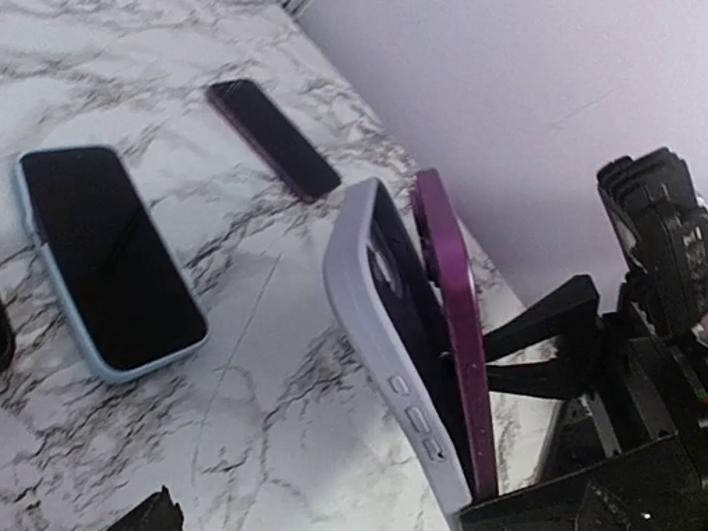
gripper lateral delta to the phone case at (x=96, y=364): Left 132 millimeters
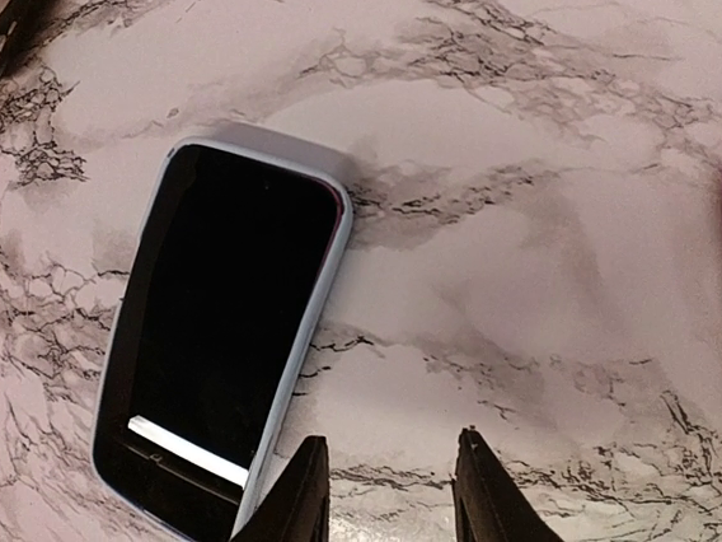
gripper lateral delta to the phone at (x=247, y=230): Left 47 millimeters
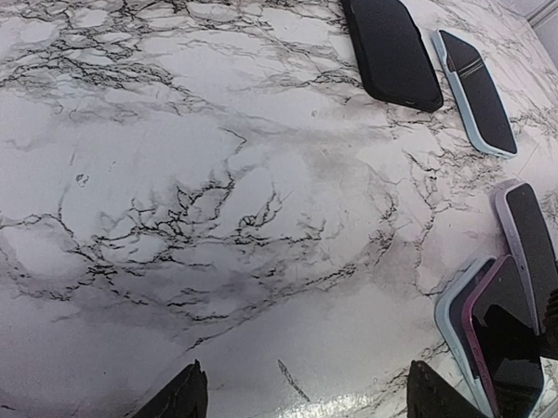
gripper lateral delta to the phone case at (x=474, y=134): Right 149 millimeters
